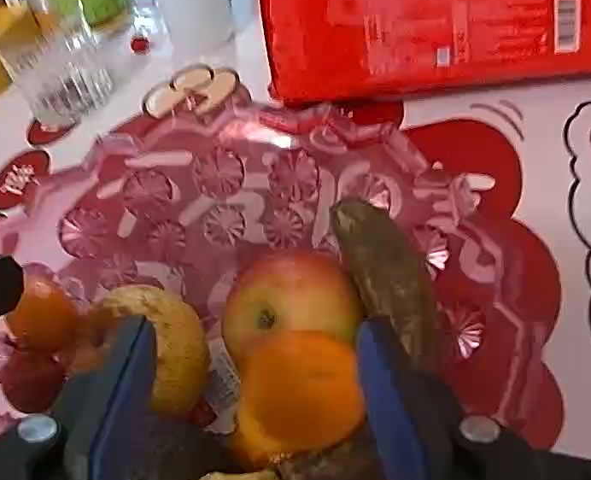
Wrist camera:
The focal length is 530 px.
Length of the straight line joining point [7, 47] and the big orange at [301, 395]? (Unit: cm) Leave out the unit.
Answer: 46
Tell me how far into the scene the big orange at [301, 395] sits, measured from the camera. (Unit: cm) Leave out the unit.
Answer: 18
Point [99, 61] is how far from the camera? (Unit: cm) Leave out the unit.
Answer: 42
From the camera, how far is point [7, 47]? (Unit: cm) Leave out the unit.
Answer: 44
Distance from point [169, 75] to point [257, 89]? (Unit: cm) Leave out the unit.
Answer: 9
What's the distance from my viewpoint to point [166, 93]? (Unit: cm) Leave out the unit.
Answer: 41
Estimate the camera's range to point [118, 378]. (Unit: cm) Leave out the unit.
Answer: 10
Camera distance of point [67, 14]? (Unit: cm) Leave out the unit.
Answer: 43
